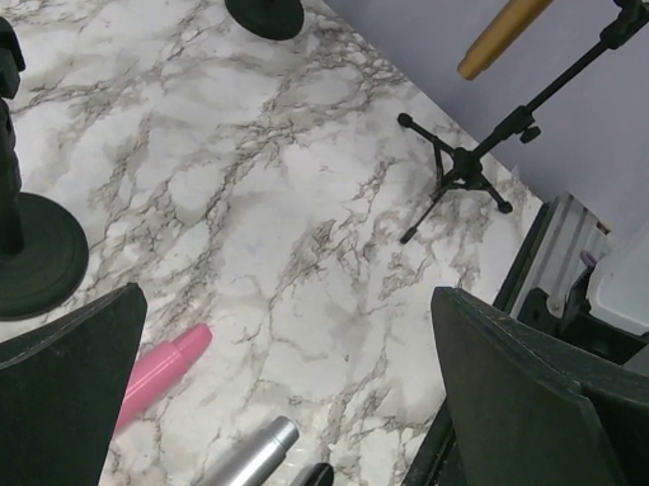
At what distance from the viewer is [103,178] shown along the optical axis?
1.502ft

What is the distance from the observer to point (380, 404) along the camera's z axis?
0.478 metres

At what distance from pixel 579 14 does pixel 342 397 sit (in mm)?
537

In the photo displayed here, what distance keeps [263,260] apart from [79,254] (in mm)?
167

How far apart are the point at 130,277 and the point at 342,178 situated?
0.269m

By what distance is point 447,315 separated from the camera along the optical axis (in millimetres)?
135

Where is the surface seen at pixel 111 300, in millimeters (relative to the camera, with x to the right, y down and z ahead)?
(-56, 15, 128)

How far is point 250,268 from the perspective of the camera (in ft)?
1.582

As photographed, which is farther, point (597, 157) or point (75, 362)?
point (597, 157)

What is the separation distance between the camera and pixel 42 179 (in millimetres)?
433

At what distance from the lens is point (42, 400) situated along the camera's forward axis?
3.58 inches

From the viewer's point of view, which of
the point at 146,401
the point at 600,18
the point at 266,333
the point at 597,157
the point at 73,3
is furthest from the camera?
the point at 597,157

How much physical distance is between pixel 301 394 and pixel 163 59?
39.3cm

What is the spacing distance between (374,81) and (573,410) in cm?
67.1

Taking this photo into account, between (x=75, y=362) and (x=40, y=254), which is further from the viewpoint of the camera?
(x=40, y=254)

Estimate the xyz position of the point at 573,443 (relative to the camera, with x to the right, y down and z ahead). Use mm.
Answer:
(36, 29, 73)

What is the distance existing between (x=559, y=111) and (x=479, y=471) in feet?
2.266

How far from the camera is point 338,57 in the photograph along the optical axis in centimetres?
68.4

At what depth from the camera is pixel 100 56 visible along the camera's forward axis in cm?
51.7

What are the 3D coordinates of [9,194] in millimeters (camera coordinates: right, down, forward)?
(-199, -30, 306)

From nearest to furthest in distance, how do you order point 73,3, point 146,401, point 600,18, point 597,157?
1. point 146,401
2. point 73,3
3. point 600,18
4. point 597,157

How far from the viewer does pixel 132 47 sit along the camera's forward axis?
21.25 inches

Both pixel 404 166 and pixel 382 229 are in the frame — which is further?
pixel 404 166
